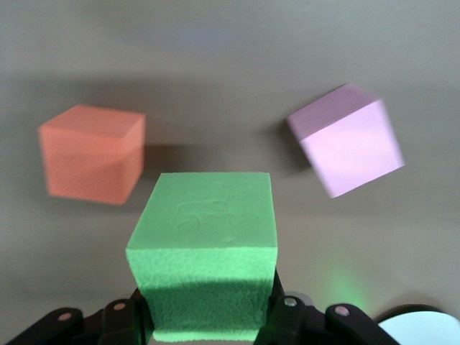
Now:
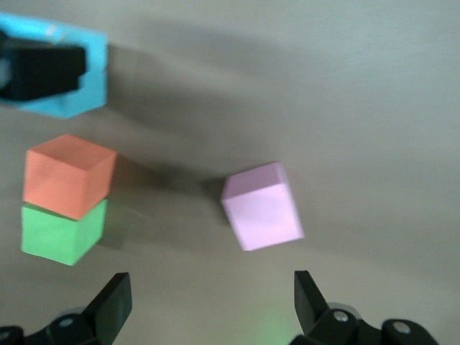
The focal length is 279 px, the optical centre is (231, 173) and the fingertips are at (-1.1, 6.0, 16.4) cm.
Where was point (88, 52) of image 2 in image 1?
out of view
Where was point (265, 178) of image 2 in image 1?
[344, 103]
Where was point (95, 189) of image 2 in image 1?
[131, 163]
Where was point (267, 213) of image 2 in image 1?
[358, 145]
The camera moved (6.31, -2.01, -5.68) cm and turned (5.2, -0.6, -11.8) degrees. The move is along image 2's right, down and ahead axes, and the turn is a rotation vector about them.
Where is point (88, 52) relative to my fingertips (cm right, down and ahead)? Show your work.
Match in image 1: out of view, so can't triangulate
Depth: about 24.1 cm
Right of the camera: about -12.5 cm
Down from the camera: about -10.6 cm
Offset = (right, down, depth) - fingertips = (-12.5, -10.6, 24.1) - (-1.1, 6.0, 16.4) = (-11.4, -16.6, 7.7) cm
Between the fingers? no
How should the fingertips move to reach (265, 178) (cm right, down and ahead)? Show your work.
Match in image 1: (344, 103)
Lens distortion: small
With the camera's turn undone = (344, 103) rotated by (-5.2, 0.6, 11.8) degrees = (355, 153)
Parallax in x = 355 - 265 = 90 px
Pixels from centre = 355 - 231 = 124 px
Depth = (focal length * move right - pixels from centre * move ahead) / parallax = (279 * 6.31 - 124 * (-5.68)) / 90 = (1760.49 - (-704.32)) / 90 = 2464.81 / 90 = 27.4 cm
Right of the camera = (x - centre x) * depth / focal length = (265 - 231) * 27.4 / 279 = 3.3 cm
Down from the camera = (y - centre y) * depth / focal length = (178 - 173) * 27.4 / 279 = 0.5 cm
Offset = (right, down, depth) - fingertips = (3.3, 0.5, 27.4) - (-1.1, 6.0, 16.4) = (4.4, -5.5, 11.0) cm
Between the fingers? no
